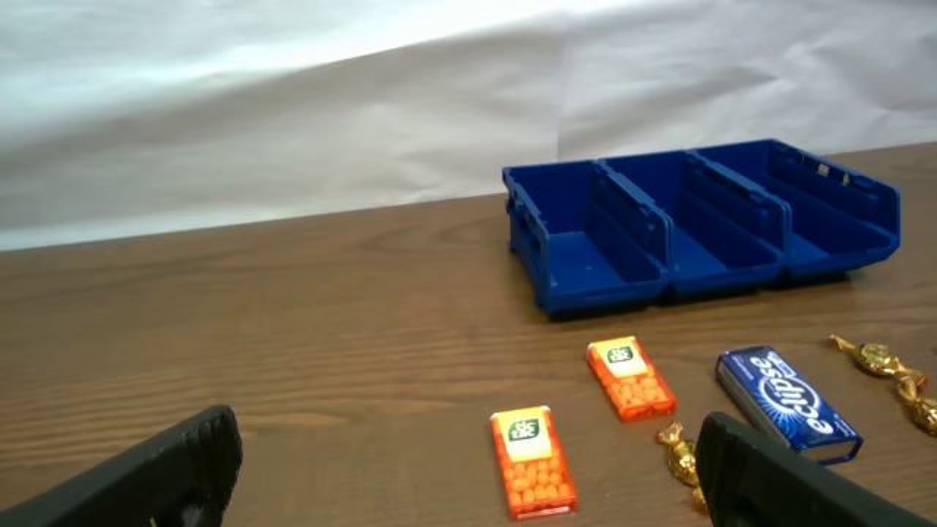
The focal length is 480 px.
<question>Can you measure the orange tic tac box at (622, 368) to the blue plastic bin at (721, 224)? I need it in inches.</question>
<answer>8.1</answer>
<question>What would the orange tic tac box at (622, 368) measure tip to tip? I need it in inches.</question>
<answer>2.5</answer>
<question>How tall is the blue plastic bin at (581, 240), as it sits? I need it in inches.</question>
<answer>3.3</answer>
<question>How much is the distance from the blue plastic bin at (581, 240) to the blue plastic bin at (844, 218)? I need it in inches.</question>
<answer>9.0</answer>
